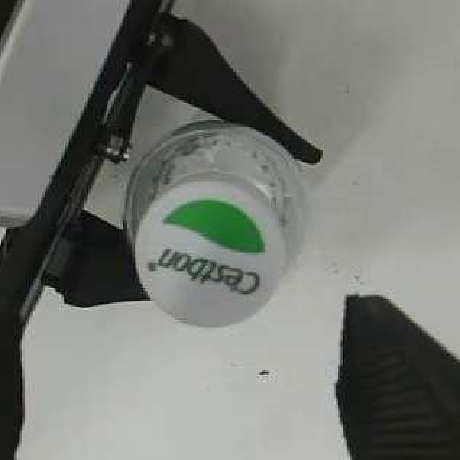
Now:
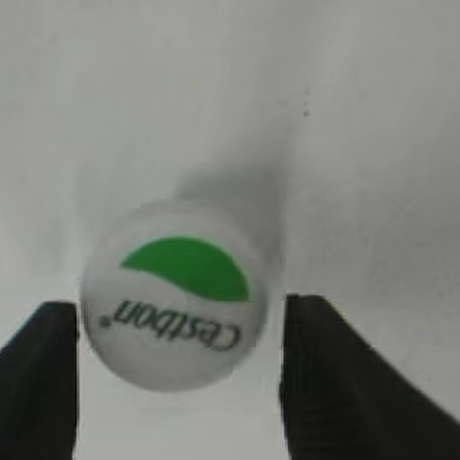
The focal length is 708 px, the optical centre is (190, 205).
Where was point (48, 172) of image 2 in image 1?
out of view
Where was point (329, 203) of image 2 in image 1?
out of view
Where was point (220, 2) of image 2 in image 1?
out of view
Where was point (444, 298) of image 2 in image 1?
out of view
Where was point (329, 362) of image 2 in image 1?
on the gripper
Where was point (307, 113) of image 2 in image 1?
out of view
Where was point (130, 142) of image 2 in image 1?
out of view
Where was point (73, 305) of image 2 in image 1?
on the gripper
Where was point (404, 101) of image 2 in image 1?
out of view
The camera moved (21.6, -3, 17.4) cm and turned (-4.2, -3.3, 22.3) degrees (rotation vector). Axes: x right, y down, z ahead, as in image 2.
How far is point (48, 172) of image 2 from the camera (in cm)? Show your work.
Same point in image 1: out of view, so can't triangulate
Estimated depth ~ 13.3 cm
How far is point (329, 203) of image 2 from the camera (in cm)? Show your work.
Same point in image 1: out of view, so can't triangulate
Estimated depth ~ 13.0 cm
